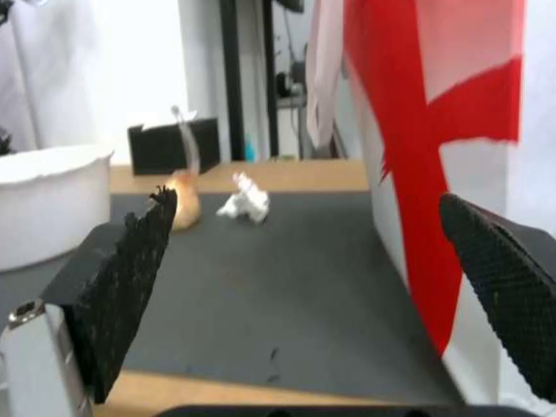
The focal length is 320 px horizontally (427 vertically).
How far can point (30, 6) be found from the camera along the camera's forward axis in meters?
0.944

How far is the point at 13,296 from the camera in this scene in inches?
14.01

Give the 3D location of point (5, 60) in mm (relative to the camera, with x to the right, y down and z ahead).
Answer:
(-864, -352, 995)

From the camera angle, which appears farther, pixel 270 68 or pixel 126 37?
pixel 270 68

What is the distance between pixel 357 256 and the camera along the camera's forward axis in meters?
0.388

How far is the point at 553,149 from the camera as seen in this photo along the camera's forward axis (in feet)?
0.504

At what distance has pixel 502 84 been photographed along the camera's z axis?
0.151m

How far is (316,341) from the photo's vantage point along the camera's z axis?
0.275m

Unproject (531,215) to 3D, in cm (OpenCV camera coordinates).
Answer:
(13.2, 0.3, 16.0)

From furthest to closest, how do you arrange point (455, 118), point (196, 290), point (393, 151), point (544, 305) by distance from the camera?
point (196, 290) → point (393, 151) → point (455, 118) → point (544, 305)

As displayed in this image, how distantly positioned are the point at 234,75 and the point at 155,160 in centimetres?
34.2

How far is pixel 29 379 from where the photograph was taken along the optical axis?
0.202ft

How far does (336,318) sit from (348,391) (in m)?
0.069

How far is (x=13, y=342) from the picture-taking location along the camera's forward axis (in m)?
0.066

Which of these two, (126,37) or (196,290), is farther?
(126,37)

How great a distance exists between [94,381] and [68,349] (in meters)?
0.010

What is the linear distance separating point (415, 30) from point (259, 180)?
0.539 m

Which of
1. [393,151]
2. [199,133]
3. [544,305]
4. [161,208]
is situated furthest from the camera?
[199,133]

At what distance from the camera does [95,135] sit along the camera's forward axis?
100.0 centimetres

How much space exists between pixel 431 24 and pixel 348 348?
19.2cm

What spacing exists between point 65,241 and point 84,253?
0.427 meters

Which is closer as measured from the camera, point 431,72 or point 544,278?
point 544,278

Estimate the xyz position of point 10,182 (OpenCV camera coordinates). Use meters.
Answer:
(-0.321, -0.023, 0.378)
